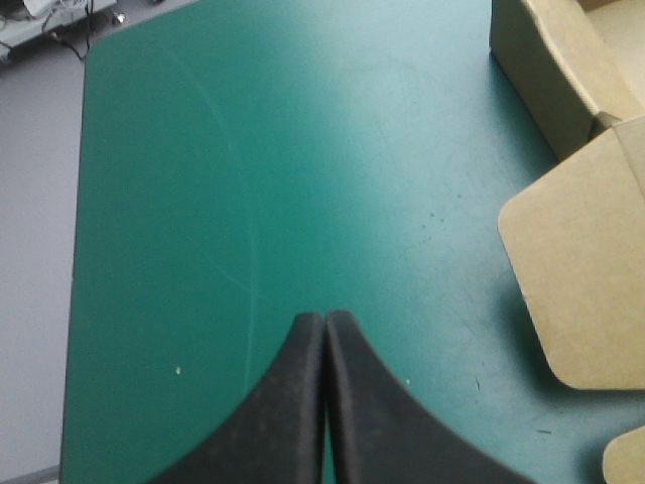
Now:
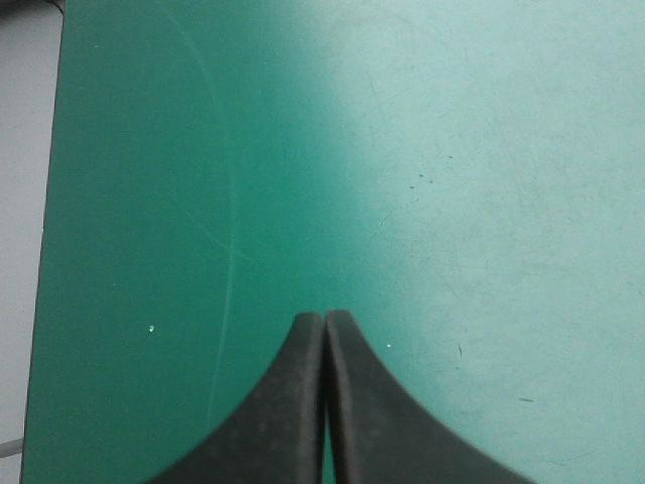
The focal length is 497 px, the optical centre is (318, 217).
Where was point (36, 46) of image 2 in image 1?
[50, 90]
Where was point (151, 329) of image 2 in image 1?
[179, 372]
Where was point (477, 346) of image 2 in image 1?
[495, 381]
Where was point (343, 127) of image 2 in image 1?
[354, 170]
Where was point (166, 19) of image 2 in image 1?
[182, 72]
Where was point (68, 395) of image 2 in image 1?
[101, 440]
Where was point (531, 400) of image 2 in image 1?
[550, 433]
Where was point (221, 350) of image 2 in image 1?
[247, 391]
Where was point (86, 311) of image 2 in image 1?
[115, 356]
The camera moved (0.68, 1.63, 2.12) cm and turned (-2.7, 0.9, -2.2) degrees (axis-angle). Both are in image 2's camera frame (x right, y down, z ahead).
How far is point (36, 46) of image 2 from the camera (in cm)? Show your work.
Same point in image 1: (50, 90)
Lens distortion: small
Corrected for the turn = (50, 90) rotated by (2.7, -0.9, 2.2) degrees = (42, 53)
Shift in y = 53 - 46 = 7 px, too small to triangulate
Depth ≈ 192.7 cm
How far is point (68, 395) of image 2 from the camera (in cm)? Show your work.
Same point in image 1: (101, 440)
Lens distortion: small
Corrected for the turn = (101, 440) rotated by (2.7, -0.9, 2.2) degrees = (88, 405)
Shift in x = 88 - 68 = 20 px
Pixels from centre = 88 - 318 = -230 px
Depth = (focal length * move right - pixels from centre * move ahead) / shift = (497 * 0.68 - (-230) * 2.12) / 20 = (337.96 - (-487.6)) / 20 = 825.56 / 20 = 41.3 cm
